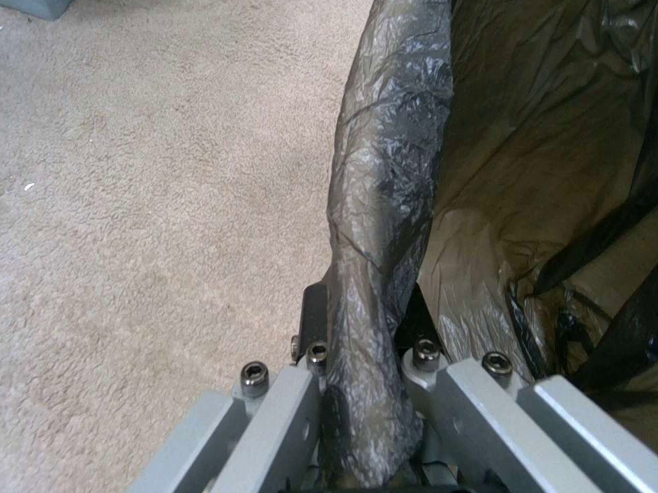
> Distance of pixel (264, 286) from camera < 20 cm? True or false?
false
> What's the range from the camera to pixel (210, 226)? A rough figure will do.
34 cm
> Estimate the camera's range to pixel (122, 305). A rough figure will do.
30 cm
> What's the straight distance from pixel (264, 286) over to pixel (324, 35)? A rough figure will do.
27 cm
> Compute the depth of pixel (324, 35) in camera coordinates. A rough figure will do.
44 cm
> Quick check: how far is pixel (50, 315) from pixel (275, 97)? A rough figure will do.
27 cm
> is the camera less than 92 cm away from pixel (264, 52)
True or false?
true
